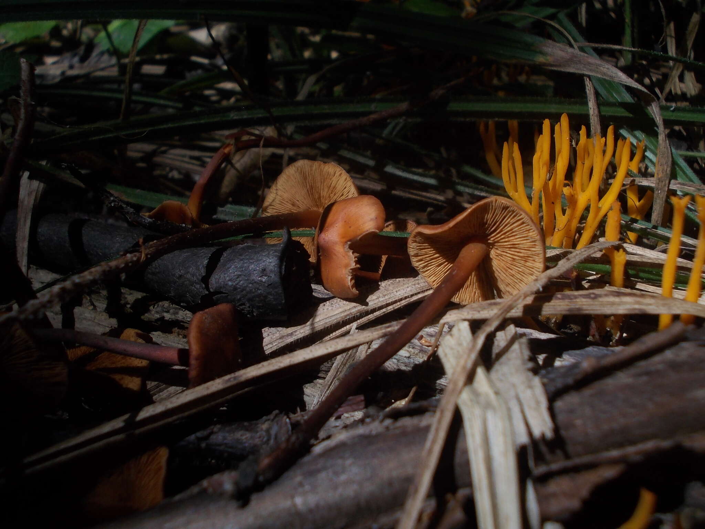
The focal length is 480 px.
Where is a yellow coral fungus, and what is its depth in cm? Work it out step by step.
Position in the image: (615, 258)
Edges: (614, 201), (617, 337)
Size in the image = √((617 − 614)² + (337 − 201)²) = 136 px
Actual size ≈ 2.4 cm
Distance = focal length × actual size ÷ size in the image = 480 × 2.4 ÷ 136 = 8.5 cm
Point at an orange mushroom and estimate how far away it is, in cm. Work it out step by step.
Position in the image: (455, 277)
Edges: (261, 469), (523, 209)
Size in the image = √((523 − 261)² + (469 − 209)²) = 369 px
Actual size ≈ 6.3 cm
Distance = focal length × actual size ÷ size in the image = 480 × 6.3 ÷ 369 = 8.2 cm
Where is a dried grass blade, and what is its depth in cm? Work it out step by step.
Position in the image: (612, 73)
Edges: (550, 41), (667, 189)
Size in the image = √((667 − 550)² + (189 − 41)²) = 189 px
Actual size ≈ 3.9 cm
Distance = focal length × actual size ÷ size in the image = 480 × 3.9 ÷ 189 = 9.9 cm
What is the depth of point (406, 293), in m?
0.09
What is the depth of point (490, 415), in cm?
6.2
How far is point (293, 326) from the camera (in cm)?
9.3
